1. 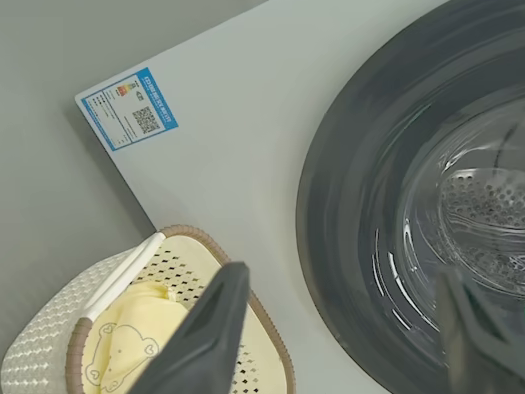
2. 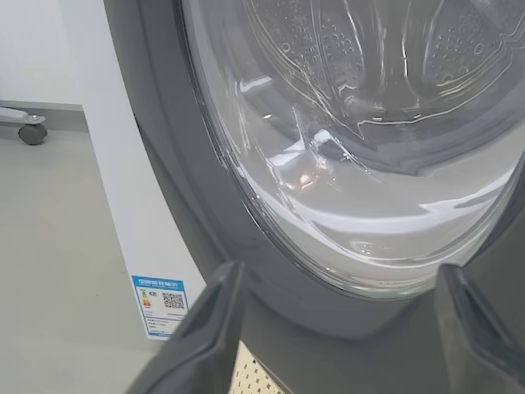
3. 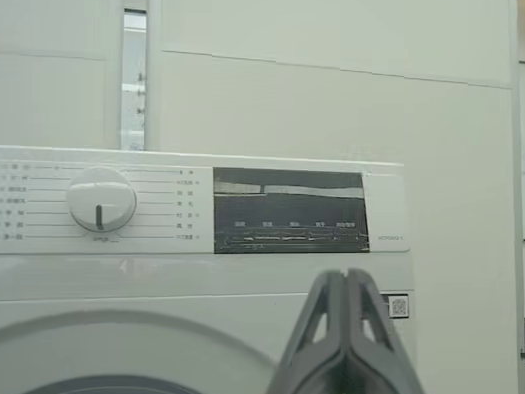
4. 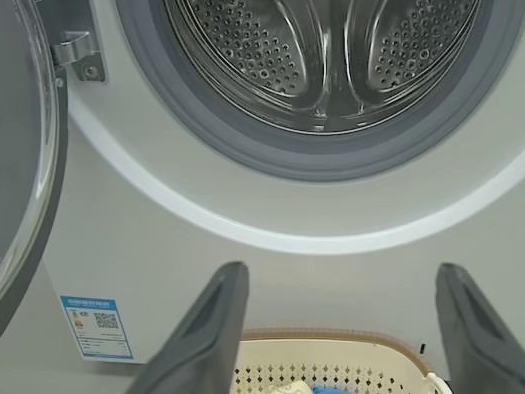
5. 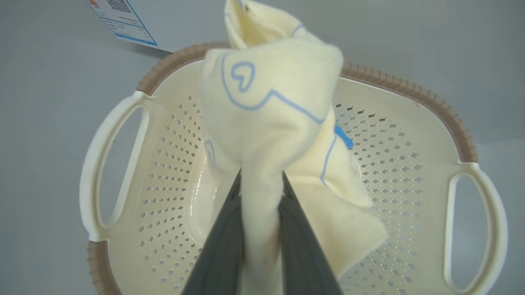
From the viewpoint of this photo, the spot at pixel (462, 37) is 138 millimeters away.
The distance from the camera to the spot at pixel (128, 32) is 268 millimeters.
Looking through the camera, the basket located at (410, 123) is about 181 millimeters away.
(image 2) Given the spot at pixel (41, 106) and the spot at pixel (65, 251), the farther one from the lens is the spot at pixel (41, 106).
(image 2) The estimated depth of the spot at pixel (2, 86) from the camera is 1293 millimeters.
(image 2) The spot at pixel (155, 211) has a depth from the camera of 541 millimeters.
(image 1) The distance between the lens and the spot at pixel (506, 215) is 476 millimeters.
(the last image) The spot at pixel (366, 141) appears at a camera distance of 226 millimeters.
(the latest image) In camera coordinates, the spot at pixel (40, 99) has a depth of 273 millimeters.
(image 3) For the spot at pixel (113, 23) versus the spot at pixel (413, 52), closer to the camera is the spot at pixel (113, 23).
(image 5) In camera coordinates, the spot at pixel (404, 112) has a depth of 179 millimeters.
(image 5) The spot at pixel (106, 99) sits 283 millimeters from the camera.
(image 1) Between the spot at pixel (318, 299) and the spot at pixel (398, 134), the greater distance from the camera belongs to the spot at pixel (318, 299).
